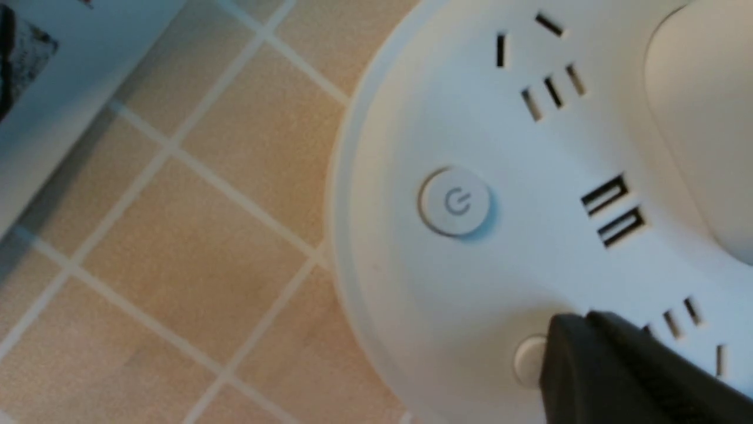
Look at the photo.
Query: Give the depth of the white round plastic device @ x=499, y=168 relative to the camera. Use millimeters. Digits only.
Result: 122
